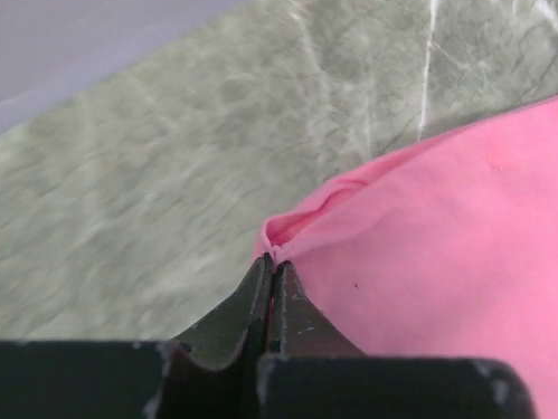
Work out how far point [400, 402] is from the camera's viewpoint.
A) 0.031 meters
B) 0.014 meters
A)
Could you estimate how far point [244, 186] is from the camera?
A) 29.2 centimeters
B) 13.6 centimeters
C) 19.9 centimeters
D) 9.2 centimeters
C)
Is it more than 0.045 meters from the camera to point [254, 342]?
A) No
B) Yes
B)
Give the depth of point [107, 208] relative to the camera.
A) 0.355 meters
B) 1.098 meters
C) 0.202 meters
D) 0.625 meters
C)
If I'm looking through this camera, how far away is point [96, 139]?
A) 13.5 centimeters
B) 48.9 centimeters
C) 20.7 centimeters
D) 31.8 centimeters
C)
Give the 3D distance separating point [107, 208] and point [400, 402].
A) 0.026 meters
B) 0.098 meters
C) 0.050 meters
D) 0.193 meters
D)
